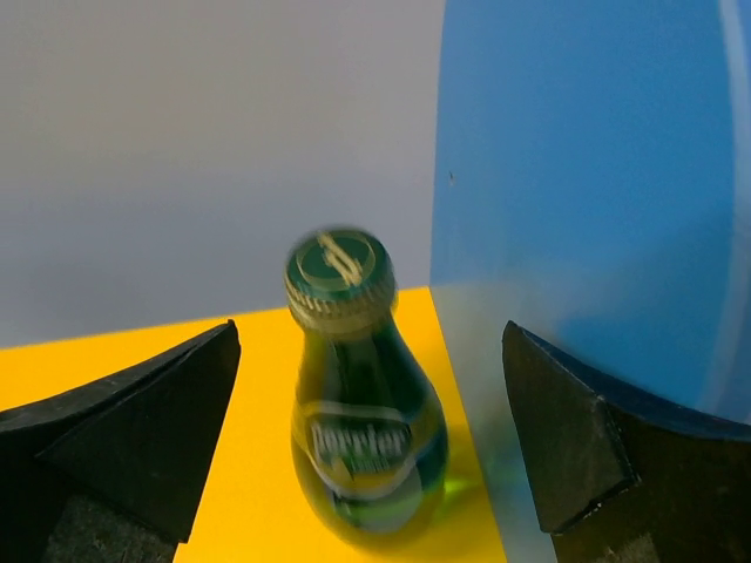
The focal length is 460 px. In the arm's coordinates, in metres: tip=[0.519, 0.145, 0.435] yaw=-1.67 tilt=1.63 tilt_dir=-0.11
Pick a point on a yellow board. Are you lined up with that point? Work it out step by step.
Yellow board: pixel (248, 470)
Where the gripper would land if it went straight down: (368, 336)
Error right in the image: about -0.082 m
Error up in the image: about 0.011 m (as if seen from straight overhead; perspective puts the point's pixel below the landing spot)
Image right, in the arm's axes = (cos(yaw), sin(yaw)) = (cos(-1.67), sin(-1.67)) = (-0.099, -0.995)
Image up, in the arm's axes = (-sin(yaw), cos(yaw)) = (0.995, -0.099)
Move = error right * image right + error up * image up = -0.082 * (-0.099, -0.995) + 0.011 * (0.995, -0.099) = (0.019, 0.081) m
Goal = tip + move = (0.519, 0.145) + (0.019, 0.081) = (0.538, 0.226) m
Length of the move = sqrt(0.019^2 + 0.081^2) = 0.083 m
Lined up (within 0.02 m)? 0.083 >= 0.02, so no
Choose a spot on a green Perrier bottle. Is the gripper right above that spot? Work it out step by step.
Green Perrier bottle: pixel (366, 428)
Where the gripper would land if it went straight down: (368, 336)
Error right in the image: about 0.000 m
Error up in the image: about -0.026 m
Image right, in the arm's axes = (cos(yaw), sin(yaw)) = (cos(-1.67), sin(-1.67)) = (-0.099, -0.995)
Image up, in the arm's axes = (-sin(yaw), cos(yaw)) = (0.995, -0.099)
Move = error right * image right + error up * image up = 0.000 * (-0.099, -0.995) + (-0.026) * (0.995, -0.099) = (-0.026, 0.003) m
Goal = tip + move = (0.519, 0.145) + (-0.026, 0.003) = (0.493, 0.148) m
Length of the move = sqrt((-0.026)^2 + 0.003^2) = 0.026 m
Lined up (within 0.02 m)? 0.026 >= 0.02, so no
